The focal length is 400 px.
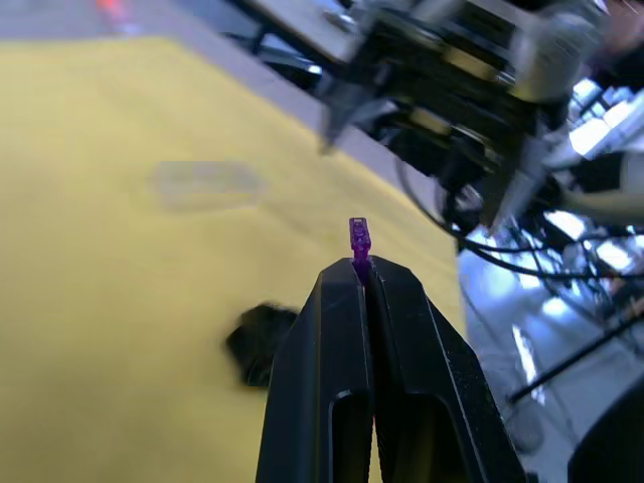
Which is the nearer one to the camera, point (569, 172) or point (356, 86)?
point (356, 86)

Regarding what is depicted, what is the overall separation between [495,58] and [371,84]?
0.06 m

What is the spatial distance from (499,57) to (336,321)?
15.3cm

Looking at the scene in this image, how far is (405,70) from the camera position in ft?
0.61

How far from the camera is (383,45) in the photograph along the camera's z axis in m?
0.18

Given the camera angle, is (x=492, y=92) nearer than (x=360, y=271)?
No

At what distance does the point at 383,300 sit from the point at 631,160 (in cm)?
41.1

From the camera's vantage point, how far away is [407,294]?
0.239 feet

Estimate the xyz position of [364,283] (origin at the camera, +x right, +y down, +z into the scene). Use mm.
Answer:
(9, 9, 84)

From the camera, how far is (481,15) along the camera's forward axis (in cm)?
16.5

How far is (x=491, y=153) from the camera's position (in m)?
0.18

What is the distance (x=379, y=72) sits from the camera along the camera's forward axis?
0.624ft

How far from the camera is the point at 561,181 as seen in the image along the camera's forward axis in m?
0.39

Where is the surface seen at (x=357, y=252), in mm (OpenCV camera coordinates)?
(8, 3, 92)

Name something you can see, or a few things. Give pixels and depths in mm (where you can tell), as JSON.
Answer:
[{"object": "small purple fuse", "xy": [358, 235], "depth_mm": 97}, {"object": "faint clear rectangle", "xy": [207, 184]}]

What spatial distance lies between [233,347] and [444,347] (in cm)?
18.5

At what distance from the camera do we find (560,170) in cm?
38.4

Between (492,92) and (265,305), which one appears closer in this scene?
(492,92)
